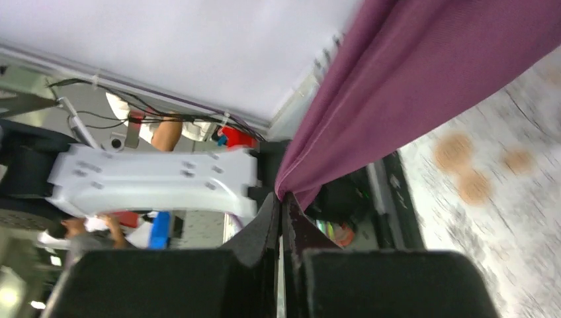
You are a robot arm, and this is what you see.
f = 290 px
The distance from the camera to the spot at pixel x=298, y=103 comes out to 23.3 inches.
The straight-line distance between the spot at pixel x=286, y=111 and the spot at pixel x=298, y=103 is 2.0 inches.
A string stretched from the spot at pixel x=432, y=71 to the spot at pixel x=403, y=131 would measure 1.5 inches.
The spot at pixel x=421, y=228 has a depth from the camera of 11.2 inches.
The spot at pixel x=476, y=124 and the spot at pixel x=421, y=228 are 4.4 inches apart.
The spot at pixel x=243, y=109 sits 26.3 inches from the camera.
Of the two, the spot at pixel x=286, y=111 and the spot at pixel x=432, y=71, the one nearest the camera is the spot at pixel x=432, y=71.
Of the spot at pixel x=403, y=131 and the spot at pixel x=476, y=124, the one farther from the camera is the spot at pixel x=476, y=124.
